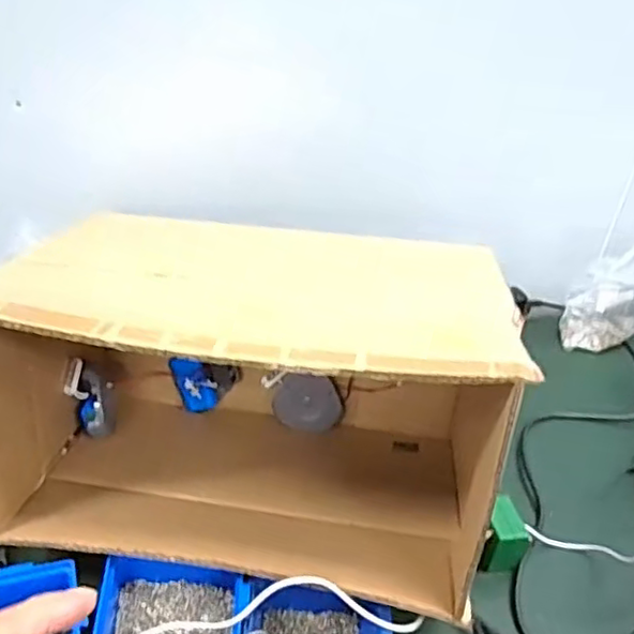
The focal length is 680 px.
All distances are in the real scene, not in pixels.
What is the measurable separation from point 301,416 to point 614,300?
51.9 centimetres

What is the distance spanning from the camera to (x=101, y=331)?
1.540 ft

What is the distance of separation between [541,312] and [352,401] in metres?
0.402

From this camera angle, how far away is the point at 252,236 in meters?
0.644

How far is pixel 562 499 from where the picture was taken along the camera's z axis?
0.752 metres

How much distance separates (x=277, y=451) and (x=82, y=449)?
21.4 cm

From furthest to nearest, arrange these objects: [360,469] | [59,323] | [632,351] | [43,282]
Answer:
[632,351], [360,469], [43,282], [59,323]

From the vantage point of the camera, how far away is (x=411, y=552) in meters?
0.597

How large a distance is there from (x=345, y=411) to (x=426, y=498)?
140mm

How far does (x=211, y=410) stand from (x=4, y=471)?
26.5 centimetres

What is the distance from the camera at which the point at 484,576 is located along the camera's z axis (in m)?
0.633

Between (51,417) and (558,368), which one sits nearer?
(51,417)

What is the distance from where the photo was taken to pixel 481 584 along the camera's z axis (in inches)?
24.83

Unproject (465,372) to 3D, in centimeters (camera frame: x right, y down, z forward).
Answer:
(9.4, 3.7, 44.4)

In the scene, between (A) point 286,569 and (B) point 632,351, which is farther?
(B) point 632,351

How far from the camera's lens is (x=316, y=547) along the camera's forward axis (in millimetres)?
591

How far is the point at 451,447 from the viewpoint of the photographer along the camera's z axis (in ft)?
2.466

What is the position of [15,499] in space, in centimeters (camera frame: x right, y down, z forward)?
(-27.8, 16.8, 58.5)

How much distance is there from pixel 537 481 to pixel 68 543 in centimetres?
51.3

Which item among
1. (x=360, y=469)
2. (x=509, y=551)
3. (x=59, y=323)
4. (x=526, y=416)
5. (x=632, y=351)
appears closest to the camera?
(x=59, y=323)

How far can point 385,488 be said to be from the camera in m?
0.709

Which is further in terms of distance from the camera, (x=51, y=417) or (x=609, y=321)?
(x=609, y=321)

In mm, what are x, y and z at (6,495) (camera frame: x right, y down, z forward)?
(-279, 160, 572)
